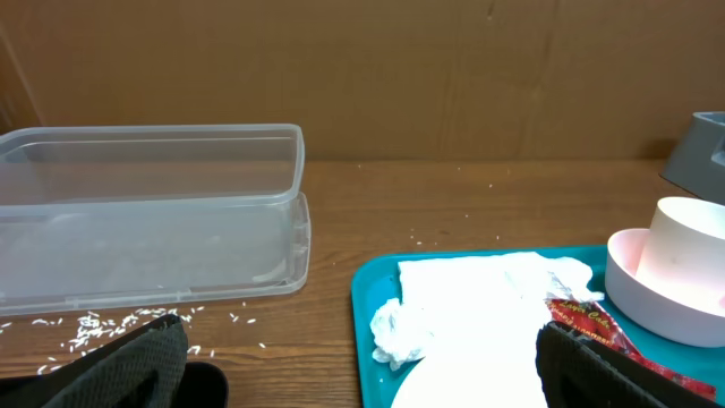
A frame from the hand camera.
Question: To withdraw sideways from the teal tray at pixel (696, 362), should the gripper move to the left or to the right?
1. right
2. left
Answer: 2

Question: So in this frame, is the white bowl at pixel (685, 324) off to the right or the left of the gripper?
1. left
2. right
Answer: 2

